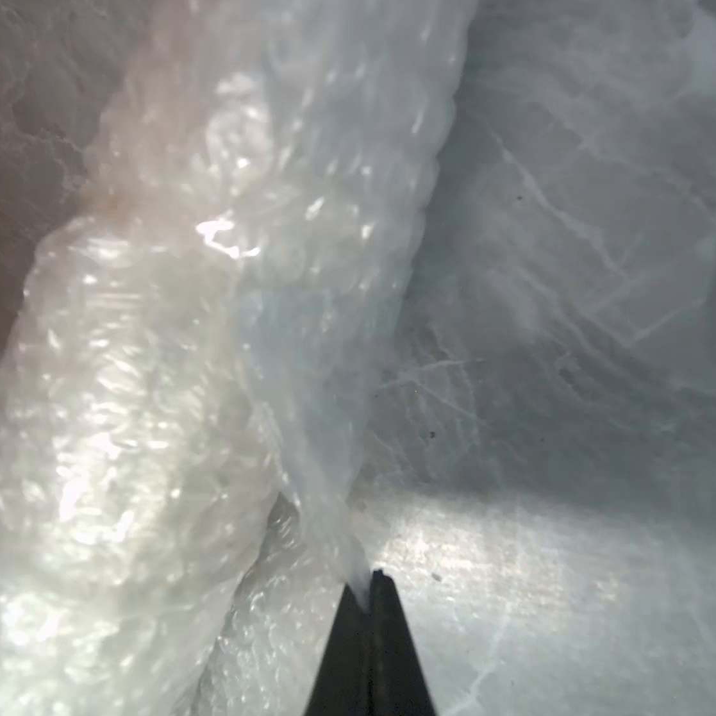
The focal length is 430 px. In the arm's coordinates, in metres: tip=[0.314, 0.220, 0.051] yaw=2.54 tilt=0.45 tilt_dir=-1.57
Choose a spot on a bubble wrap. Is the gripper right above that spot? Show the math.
Bubble wrap: at (142, 535)
Where the gripper would land: (407, 518)
Offset right in the picture ≈ -0.044 m
Offset up in the picture ≈ 0.017 m, after correcting for the viewing angle (in raw pixels, the point is below the landing spot)
Picture right, in the arm's axes = (cos(yaw), sin(yaw)) = (cos(2.54), sin(2.54)) = (-0.824, 0.566)
Picture up, in the arm's axes = (-sin(yaw), cos(yaw)) = (-0.566, -0.824)
Move = offset right · picture right + offset up · picture up = -0.044 · (-0.824, 0.566) + 0.017 · (-0.566, -0.824) = (0.027, -0.039) m
Target = tip + move = (0.314, 0.220) + (0.027, -0.039) = (0.341, 0.181) m
Length of the move = √(0.027² + (-0.039)²) = 0.047 m
Lined up (within 0.02 m)? 0.047 ≥ 0.02, so no
